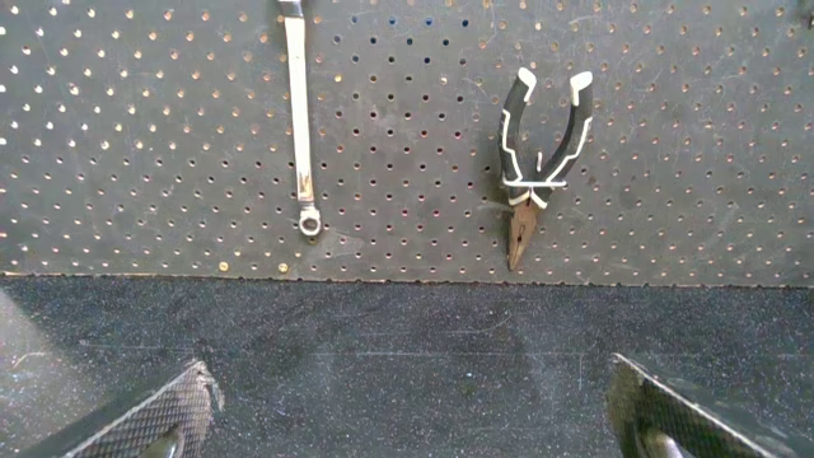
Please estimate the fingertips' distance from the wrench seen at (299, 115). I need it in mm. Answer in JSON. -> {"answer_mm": 257}
